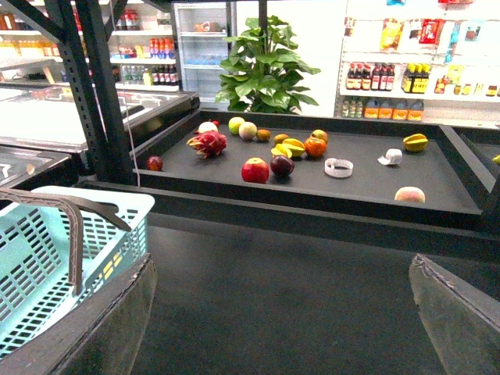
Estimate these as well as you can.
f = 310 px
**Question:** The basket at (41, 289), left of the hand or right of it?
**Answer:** Relative to my fingers, the basket is on my left.

